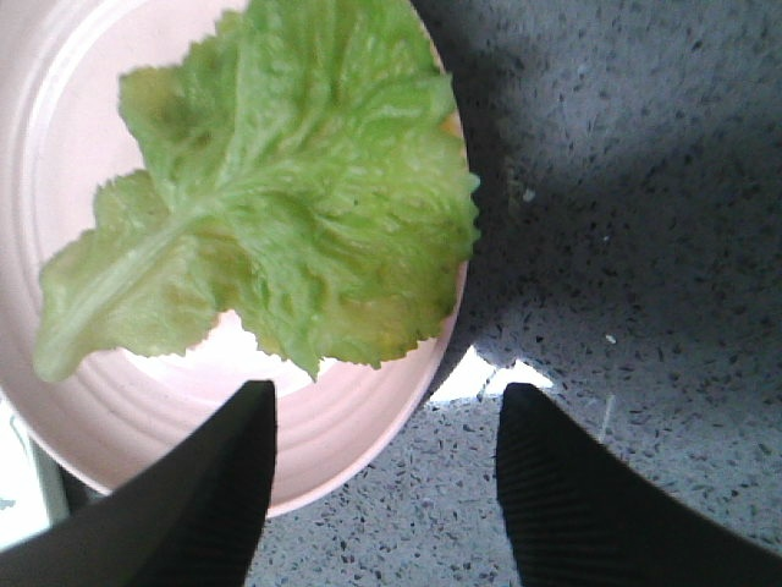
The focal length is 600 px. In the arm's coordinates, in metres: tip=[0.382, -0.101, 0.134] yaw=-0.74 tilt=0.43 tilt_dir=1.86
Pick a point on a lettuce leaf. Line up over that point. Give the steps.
Lettuce leaf: at (297, 201)
Where the gripper would land: (475, 338)
Gap right in the image ≈ -0.047 m
Gap up in the image ≈ 0.042 m
Image right, in the arm's axes = (cos(yaw), sin(yaw)) = (cos(-0.74), sin(-0.74)) = (0.738, -0.674)
Image up, in the arm's axes = (-sin(yaw), cos(yaw)) = (0.674, 0.738)
Move = gap right × image right + gap up × image up = -0.047 × (0.738, -0.674) + 0.042 × (0.674, 0.738) = (-0.006, 0.063) m
New position = tip + move = (0.382, -0.101) + (-0.006, 0.063) = (0.376, -0.038) m
Length of the move = √((-0.006)² + 0.063²) = 0.063 m
Already lined up (within 0.02 m)? 0.063 ≥ 0.02, so no
